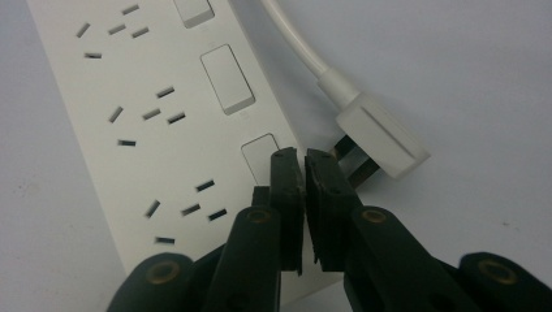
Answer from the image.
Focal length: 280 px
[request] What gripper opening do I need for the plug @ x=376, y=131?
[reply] My estimate is 1.5 centimeters.
